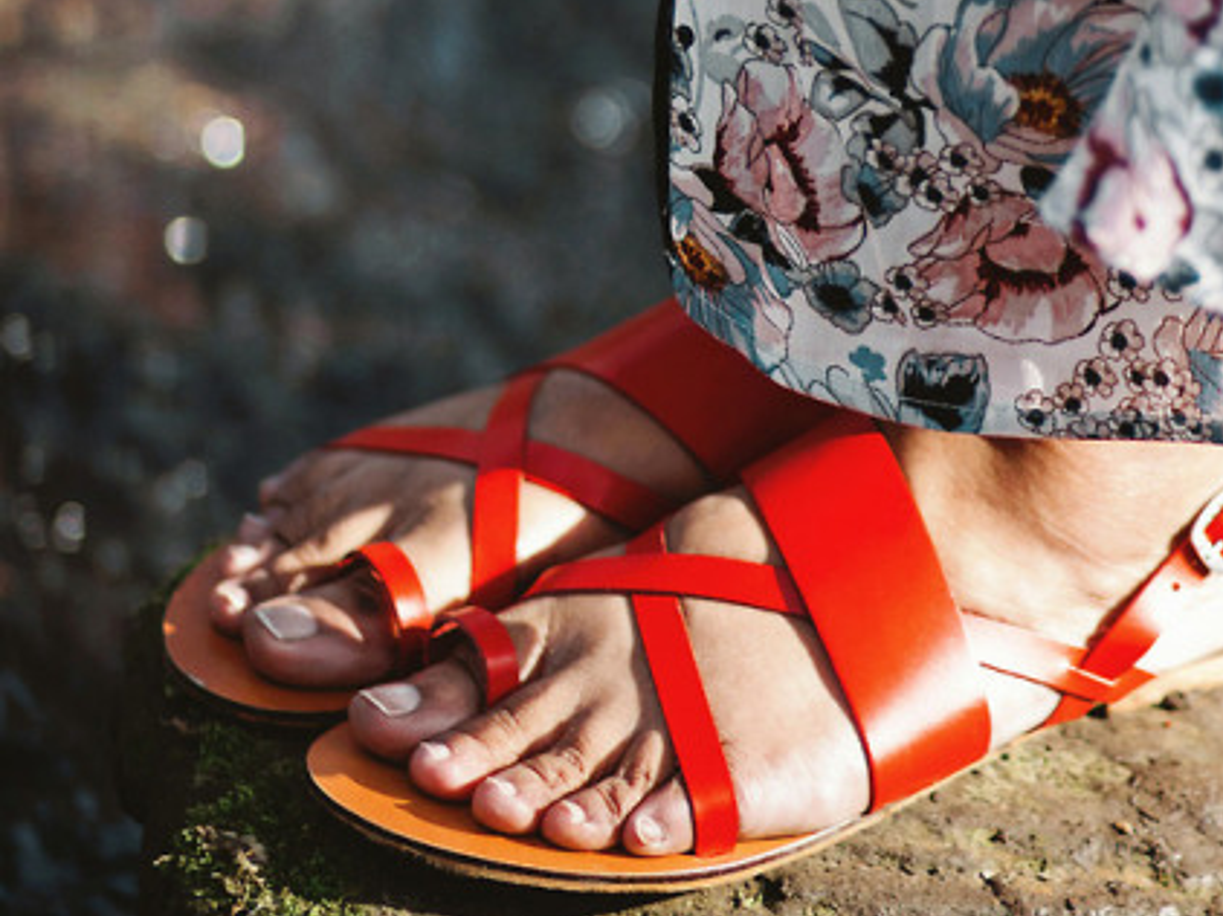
The Euclidean distance from the red leather sandal @ x=865, y=653 to the spot at x=934, y=117 measures 14 cm.
The Euclidean distance from the sandal strap @ x=876, y=604 to the tan leather sole @ x=665, y=876 measures 8 cm.
The Euclidean distance from the spot at x=598, y=404 to the spot at x=279, y=529 measures 9 cm.
Measured from the camera, the tan leather sole @ x=665, y=876 is 68 cm away.
Along the camera's viewing axis, the red leather sandal @ x=865, y=653 is 70 cm out.
The camera is separated from the sandal strap @ x=876, y=604 by 71 cm.
Of the spot at x=1140, y=323 and the spot at x=598, y=404, the shallower in depth is the spot at x=1140, y=323.
